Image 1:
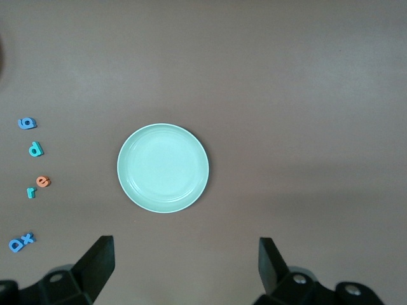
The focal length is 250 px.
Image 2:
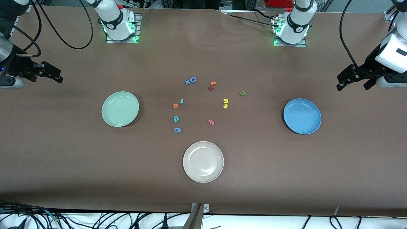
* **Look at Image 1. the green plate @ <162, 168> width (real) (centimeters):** 20.0
